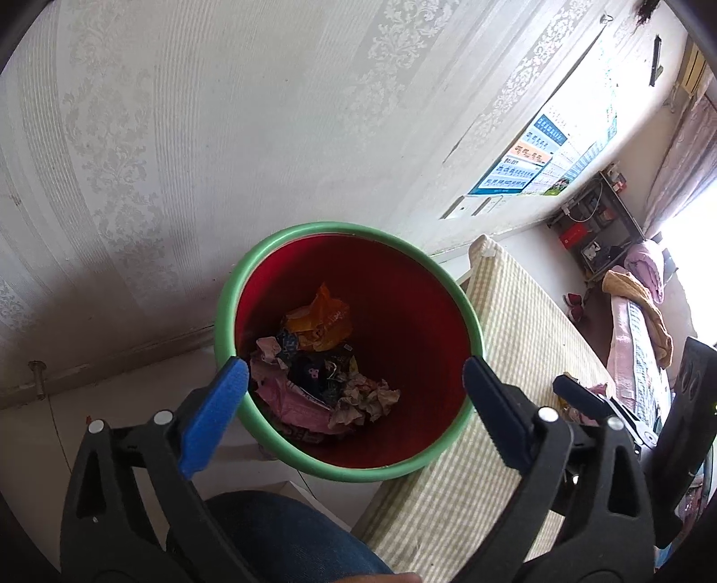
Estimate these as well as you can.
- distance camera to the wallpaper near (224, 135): 21.0 cm.
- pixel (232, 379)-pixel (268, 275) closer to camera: Pixel (232, 379).
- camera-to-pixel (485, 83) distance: 29.0 cm.
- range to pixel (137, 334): 39.3 cm.
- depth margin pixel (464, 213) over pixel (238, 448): 24.6 cm.
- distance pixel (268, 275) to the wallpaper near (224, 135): 14.5 cm.
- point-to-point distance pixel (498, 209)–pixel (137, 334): 108.9 cm.
